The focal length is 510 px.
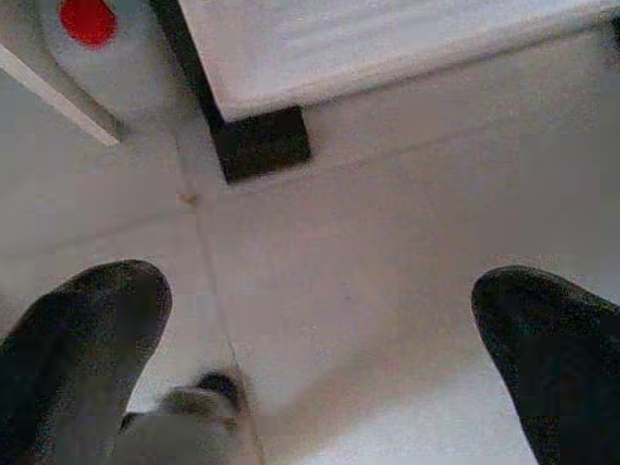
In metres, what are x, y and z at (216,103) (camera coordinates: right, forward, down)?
(-0.108, 0.577, -0.148)

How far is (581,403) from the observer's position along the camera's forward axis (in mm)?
74

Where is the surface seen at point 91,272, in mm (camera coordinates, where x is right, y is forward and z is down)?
(-37, 84, 7)

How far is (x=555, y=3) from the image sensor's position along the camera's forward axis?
1.929 feet

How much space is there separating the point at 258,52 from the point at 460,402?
18.97 inches

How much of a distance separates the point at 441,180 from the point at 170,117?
35.0 centimetres

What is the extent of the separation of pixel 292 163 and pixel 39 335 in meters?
0.57

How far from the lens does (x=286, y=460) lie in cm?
61.5

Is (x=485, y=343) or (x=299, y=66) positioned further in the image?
(x=299, y=66)

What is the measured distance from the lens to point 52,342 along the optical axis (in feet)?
0.21

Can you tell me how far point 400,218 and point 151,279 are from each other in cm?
56.4

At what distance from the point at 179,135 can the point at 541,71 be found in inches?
18.42

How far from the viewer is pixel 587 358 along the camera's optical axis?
73mm

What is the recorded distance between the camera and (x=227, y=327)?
0.61 m

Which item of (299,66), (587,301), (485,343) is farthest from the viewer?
(299,66)

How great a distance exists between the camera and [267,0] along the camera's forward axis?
0.56 metres

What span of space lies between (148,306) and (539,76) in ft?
2.26

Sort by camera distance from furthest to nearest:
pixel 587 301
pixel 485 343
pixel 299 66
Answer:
pixel 299 66 → pixel 485 343 → pixel 587 301

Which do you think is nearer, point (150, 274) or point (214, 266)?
point (150, 274)

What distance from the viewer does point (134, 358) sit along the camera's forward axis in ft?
0.29

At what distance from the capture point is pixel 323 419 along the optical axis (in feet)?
2.04

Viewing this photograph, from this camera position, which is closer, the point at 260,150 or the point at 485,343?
the point at 485,343

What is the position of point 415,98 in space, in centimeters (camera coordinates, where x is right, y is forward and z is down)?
(13.3, 64.9, -16.9)
